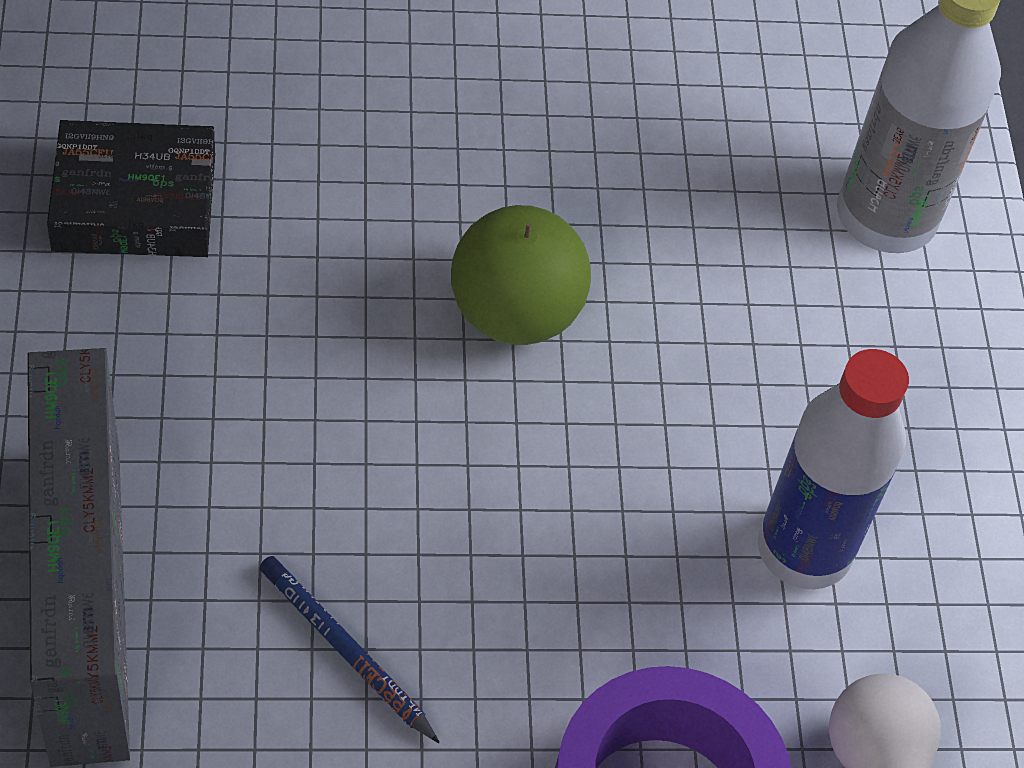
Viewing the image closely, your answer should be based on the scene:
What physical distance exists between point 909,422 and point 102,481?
1.464 feet

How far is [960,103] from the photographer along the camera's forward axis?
1.13 metres

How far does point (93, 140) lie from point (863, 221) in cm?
43.9

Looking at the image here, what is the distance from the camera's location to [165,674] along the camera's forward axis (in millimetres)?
1054

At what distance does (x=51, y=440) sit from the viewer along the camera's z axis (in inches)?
39.77

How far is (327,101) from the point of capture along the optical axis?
4.145 ft

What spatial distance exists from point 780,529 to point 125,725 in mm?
339

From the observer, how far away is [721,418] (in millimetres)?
1165

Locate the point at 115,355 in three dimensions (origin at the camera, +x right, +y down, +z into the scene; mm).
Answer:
(-214, -15, 1153)

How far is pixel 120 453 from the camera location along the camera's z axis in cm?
112.0

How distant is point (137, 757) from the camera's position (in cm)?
102.9

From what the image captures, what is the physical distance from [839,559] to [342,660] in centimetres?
25.7

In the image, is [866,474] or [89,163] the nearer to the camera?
[866,474]

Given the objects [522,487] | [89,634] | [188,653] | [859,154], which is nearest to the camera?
[89,634]

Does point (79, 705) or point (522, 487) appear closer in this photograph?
point (79, 705)

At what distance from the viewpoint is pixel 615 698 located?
3.331ft

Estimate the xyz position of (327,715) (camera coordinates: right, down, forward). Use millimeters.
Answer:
(-91, 163, 1050)

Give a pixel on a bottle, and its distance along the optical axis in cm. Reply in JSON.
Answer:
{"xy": [836, 473], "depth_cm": 101.7}
